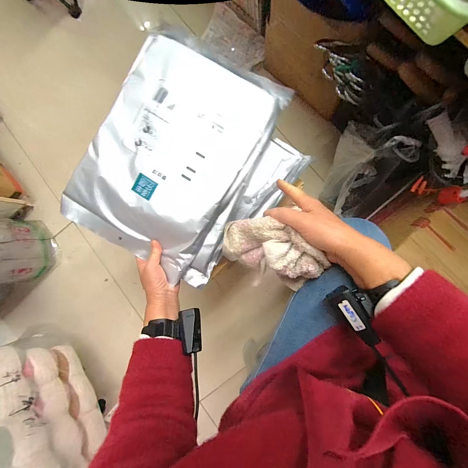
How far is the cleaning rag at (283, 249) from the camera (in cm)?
34.3
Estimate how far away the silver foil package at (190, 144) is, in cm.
44.3
